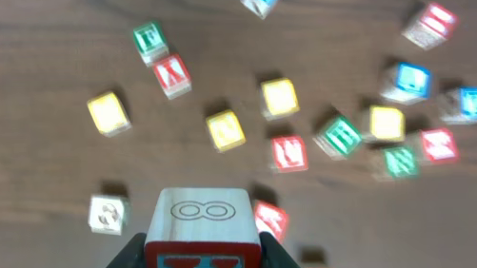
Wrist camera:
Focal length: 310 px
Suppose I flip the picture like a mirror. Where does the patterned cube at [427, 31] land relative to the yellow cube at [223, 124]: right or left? Left
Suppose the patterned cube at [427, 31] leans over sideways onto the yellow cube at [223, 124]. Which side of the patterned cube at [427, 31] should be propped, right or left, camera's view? Left
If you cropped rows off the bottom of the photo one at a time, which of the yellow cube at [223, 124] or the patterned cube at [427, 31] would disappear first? The yellow cube
